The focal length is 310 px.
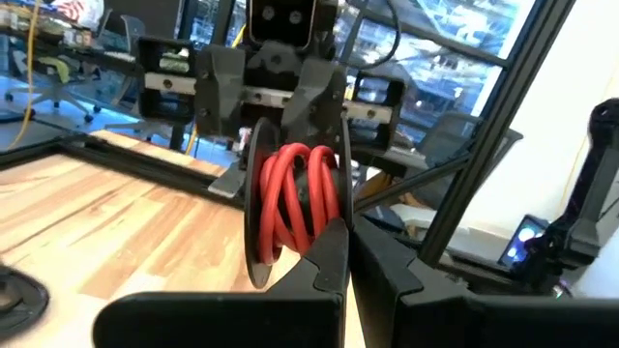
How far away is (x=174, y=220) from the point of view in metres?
0.49

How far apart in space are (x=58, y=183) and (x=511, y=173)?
2.98m

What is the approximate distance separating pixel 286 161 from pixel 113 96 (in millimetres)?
3267

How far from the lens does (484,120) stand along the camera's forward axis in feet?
1.76

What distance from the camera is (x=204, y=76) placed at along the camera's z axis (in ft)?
0.64

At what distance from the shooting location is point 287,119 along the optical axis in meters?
0.16

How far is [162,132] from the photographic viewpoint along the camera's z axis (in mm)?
2700

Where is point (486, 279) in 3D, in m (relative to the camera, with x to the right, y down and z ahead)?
(0.345, 0.204, 0.618)

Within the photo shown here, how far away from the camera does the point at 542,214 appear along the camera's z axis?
266.8 centimetres

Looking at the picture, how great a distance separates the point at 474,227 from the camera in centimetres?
277.1

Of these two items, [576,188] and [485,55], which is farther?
[485,55]

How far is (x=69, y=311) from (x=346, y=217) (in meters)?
0.34

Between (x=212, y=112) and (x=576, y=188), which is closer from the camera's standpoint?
(x=212, y=112)

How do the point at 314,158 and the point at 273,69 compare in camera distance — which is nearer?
the point at 314,158

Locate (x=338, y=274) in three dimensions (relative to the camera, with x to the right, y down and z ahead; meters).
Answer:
(0.005, 0.020, 0.065)

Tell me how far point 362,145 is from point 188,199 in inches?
16.79

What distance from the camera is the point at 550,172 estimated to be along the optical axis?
252.5 centimetres

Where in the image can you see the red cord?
[289,198]
